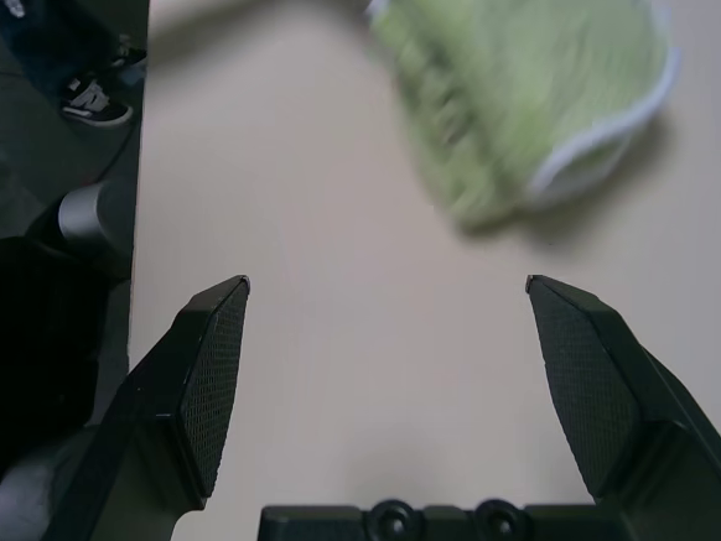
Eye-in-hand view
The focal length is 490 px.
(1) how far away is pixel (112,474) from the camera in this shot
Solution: I'd estimate 70 millimetres.
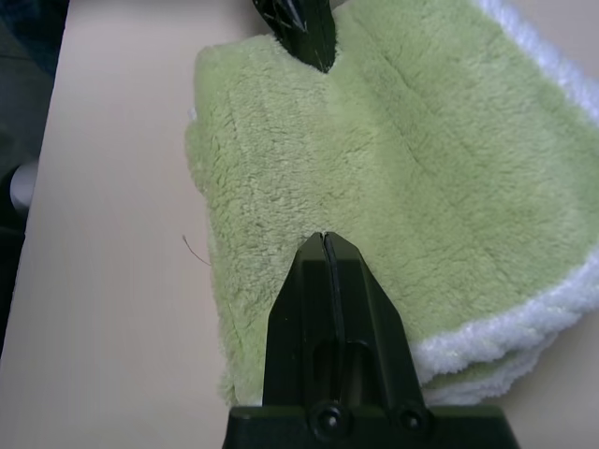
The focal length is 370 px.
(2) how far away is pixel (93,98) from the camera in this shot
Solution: I'd estimate 207 millimetres.
